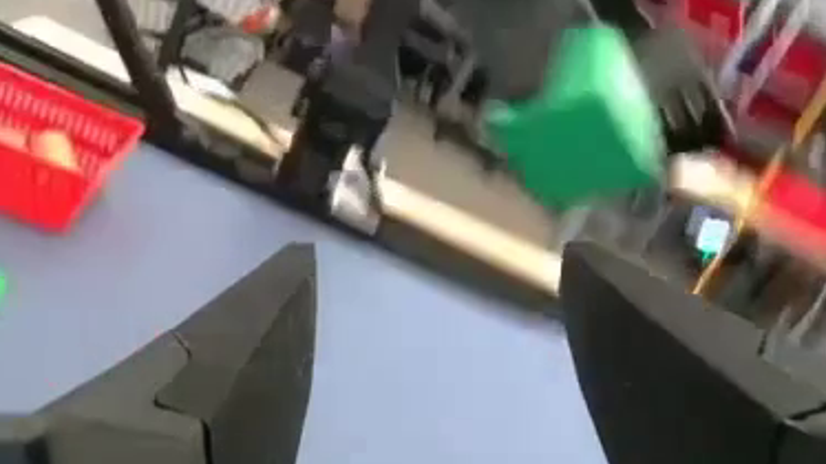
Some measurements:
(1) Is the horizontal gap from the long green cuboid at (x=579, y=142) to the left edge bigger than half the image width?
[A] yes
[B] no
Solution: A
(2) For the slowest grab of the long green cuboid, should the gripper parked at the left or right edge of the picture be used?
[A] right
[B] left
Solution: B
